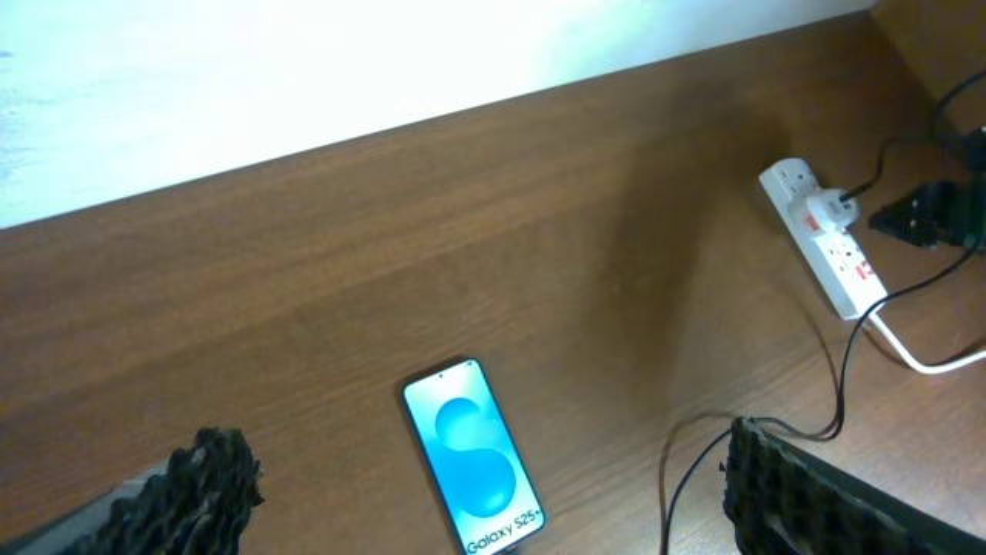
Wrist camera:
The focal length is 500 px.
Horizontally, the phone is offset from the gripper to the left.
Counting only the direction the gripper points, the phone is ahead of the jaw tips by 25.3 cm.
